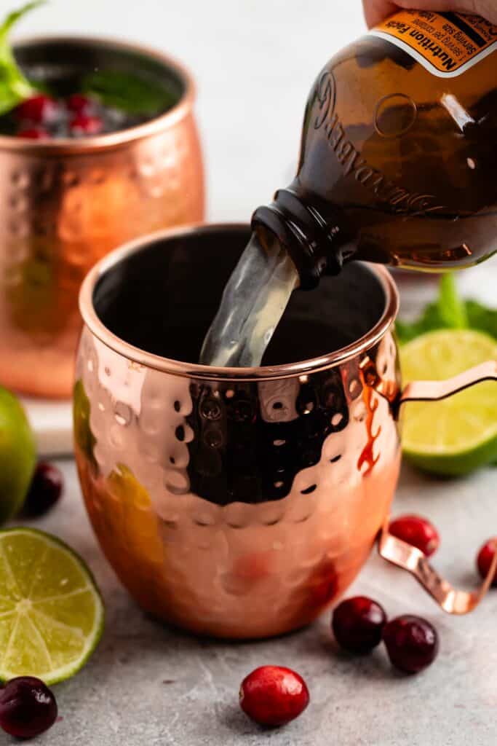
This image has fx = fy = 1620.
Would the cranberry @ (273, 695) go between two walls 3 cm apart?
yes
What's the depth of the cranberry @ (273, 695) in this frame? Tell me briefly.
Approximately 43.3 cm.
longest dimension the copper mug rim @ (213, 370)
Tell me briefly.
It's about 7.9 cm long.
